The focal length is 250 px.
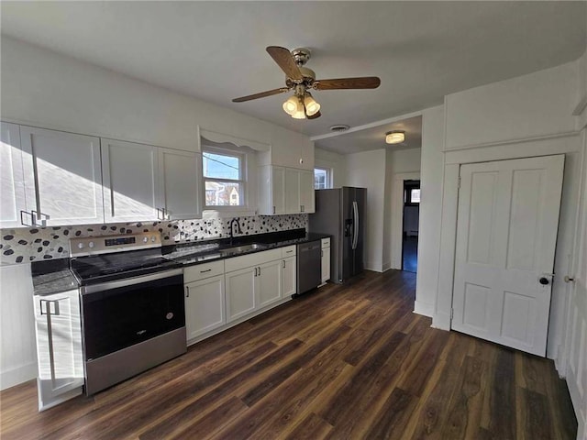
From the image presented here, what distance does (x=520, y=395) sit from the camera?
76.2 inches

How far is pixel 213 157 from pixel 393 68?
7.75 ft

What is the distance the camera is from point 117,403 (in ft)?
6.10

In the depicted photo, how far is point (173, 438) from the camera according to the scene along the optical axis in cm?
160

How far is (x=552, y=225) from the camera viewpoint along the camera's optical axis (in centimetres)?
225

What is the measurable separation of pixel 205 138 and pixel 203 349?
2.36m

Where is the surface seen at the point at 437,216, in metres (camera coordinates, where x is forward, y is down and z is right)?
(3.11, -0.04, 1.82)

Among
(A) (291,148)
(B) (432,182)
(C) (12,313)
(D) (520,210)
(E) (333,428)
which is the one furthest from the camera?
(A) (291,148)

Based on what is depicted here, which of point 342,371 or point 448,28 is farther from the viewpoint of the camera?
point 342,371

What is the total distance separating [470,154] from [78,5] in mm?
3461

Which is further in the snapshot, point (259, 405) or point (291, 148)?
point (291, 148)

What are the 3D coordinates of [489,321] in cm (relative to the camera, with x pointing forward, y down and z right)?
(263, 108, 208)

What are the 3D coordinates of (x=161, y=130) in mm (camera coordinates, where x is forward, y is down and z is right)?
(2578, -931, -1370)

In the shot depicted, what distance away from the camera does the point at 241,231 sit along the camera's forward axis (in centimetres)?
373

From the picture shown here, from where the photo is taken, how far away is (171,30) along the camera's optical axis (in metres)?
1.71

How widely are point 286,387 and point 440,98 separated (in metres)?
3.34

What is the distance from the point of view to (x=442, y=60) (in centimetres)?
206

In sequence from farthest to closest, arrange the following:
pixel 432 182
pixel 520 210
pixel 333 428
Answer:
pixel 432 182 > pixel 520 210 > pixel 333 428

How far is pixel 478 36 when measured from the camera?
5.79 feet

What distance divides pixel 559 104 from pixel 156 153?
3.77 meters

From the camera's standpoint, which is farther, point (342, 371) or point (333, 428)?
point (342, 371)

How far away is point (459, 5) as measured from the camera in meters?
1.49

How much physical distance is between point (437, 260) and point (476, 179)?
100cm
